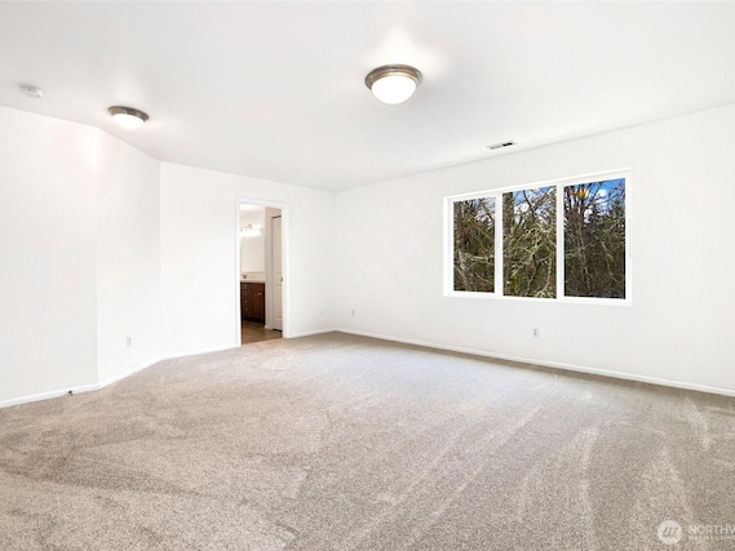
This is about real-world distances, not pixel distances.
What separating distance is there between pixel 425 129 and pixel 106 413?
3701 mm

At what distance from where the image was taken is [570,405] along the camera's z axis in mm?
3163

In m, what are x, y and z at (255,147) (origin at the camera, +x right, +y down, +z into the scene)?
(-1.26, -1.43, 4.29)

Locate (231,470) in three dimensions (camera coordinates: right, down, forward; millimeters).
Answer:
(-758, 1088, 2143)

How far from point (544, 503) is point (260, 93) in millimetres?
3208

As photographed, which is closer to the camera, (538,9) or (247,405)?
(538,9)

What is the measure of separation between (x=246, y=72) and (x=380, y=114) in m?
1.21

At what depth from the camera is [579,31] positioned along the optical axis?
2.23 meters

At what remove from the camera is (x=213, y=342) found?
5.26m

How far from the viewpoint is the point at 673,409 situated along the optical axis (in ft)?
9.98

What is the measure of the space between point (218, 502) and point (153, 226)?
145 inches

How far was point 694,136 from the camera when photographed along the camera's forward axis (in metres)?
3.45

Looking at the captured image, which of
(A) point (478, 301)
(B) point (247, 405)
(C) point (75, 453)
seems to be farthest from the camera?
(A) point (478, 301)

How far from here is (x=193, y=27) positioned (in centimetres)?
214

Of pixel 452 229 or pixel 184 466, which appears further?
pixel 452 229

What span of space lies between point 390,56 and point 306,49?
0.52 meters

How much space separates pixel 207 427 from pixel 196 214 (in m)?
3.22

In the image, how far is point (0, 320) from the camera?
3.12 m

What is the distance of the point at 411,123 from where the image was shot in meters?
3.62

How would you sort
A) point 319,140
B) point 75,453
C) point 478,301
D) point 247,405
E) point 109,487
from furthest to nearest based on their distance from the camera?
point 478,301 → point 319,140 → point 247,405 → point 75,453 → point 109,487

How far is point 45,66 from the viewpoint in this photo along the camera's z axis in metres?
2.52

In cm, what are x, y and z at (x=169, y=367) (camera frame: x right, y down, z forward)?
(-226, 105, 438)

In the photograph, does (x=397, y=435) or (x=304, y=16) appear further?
(x=397, y=435)
